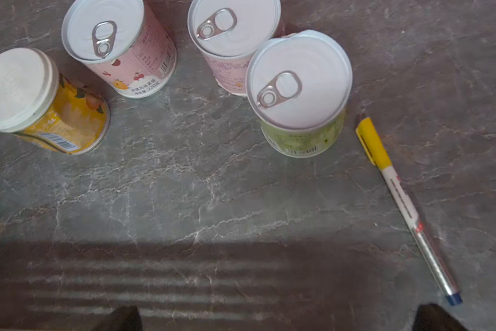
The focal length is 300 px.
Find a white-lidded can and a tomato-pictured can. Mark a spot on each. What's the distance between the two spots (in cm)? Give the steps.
White-lidded can: at (114, 35), depth ≈ 24.7 cm
Tomato-pictured can: at (299, 78), depth ≈ 21.0 cm
Difference across the image ≈ 15.6 cm
Depth difference = 24.7 − 21.0 = 3.7 cm
Straight-line distance = √(difference across the image² + depth difference²) = √(15.6² + 3.7²) = 16.0 cm
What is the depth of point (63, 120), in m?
0.246
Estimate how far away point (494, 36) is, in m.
0.263
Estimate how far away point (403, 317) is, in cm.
21.4
